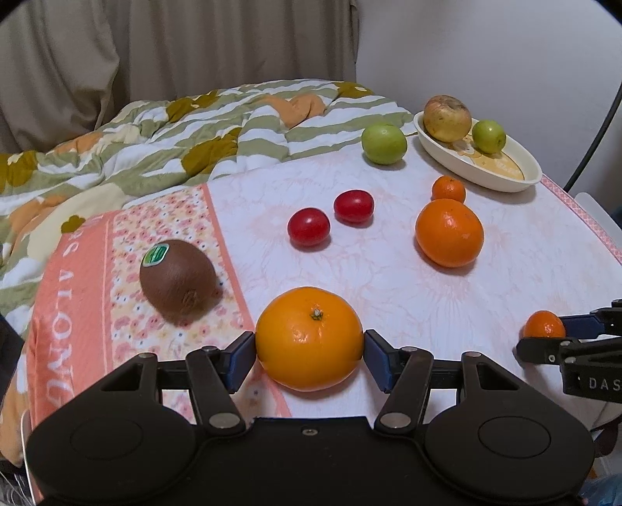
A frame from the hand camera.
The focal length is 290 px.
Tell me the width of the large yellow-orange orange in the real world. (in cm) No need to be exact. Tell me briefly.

About 5 cm, judging by the image.

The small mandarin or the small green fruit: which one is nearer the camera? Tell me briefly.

Should be the small mandarin.

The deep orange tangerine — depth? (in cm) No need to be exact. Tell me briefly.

The deep orange tangerine sits about 20 cm away.

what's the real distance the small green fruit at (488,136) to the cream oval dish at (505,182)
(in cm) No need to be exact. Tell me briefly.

12 cm

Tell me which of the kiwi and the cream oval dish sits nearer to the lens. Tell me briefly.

It looks like the kiwi is nearer.

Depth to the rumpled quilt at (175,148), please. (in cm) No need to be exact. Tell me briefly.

I'd estimate 67 cm.

